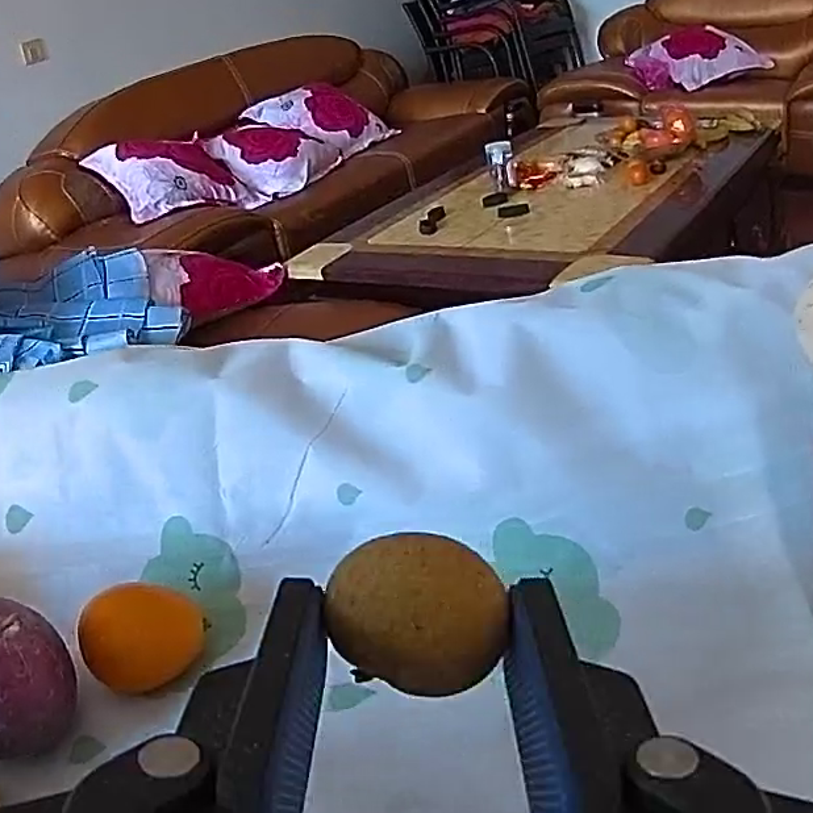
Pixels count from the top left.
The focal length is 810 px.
In a mirror-image copy of this photo, is the small yellow-brown round fruit seen at (416, 607) to the left or right of the purple fruit seen at (0, 679)? Answer: left
Which direction, right or left, would a camera pan that heads toward the orange seen at (138, 630)? Answer: left
Which direction, left or right from the camera's perspective, does the small yellow-brown round fruit seen at (416, 607) travel if someone pushes it directly toward the orange seen at (138, 630)? Answer: left
Which side of the purple fruit seen at (0, 679) do I nudge, right or left, so it ends up closer to the middle of the image? Answer: left
